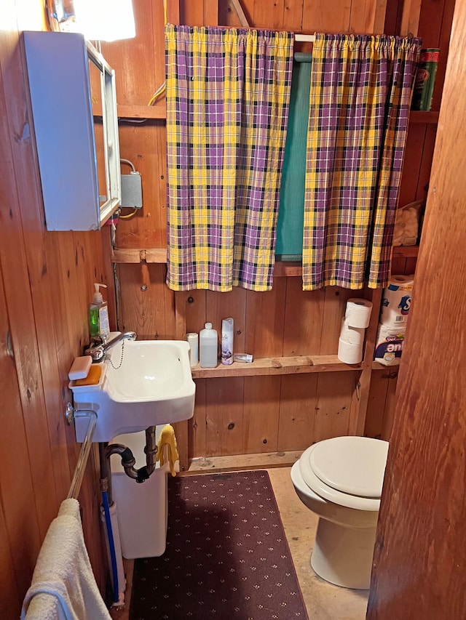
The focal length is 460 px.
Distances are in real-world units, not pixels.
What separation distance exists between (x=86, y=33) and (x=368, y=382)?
1.91m

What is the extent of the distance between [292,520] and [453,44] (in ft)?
6.36

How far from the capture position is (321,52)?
180 centimetres

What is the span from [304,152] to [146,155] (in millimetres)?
665

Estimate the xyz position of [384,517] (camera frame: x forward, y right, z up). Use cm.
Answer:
(101, 33, -45)

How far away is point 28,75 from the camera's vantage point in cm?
94

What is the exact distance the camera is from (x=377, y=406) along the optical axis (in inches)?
98.3

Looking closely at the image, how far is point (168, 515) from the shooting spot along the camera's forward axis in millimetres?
2074

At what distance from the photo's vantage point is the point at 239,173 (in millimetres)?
1914

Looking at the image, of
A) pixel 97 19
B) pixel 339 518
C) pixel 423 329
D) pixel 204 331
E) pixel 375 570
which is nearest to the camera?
pixel 423 329

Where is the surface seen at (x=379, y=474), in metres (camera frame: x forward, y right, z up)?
(1.70, 0.54, -0.61)

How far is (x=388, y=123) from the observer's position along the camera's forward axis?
191 centimetres

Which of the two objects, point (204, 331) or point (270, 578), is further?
point (204, 331)

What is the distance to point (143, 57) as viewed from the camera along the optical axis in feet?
5.99

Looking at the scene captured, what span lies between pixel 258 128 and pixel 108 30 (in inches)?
25.9

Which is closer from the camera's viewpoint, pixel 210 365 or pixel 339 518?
pixel 339 518

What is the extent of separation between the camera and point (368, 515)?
5.24 ft

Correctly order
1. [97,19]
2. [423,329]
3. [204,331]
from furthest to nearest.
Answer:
[204,331] > [97,19] > [423,329]

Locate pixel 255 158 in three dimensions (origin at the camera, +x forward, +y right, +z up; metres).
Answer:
(1.88, 0.09, 0.62)

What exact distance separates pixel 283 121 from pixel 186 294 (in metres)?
0.85

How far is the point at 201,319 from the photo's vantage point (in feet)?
7.25

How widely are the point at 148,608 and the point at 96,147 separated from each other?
1557mm

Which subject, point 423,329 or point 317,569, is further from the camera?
point 317,569
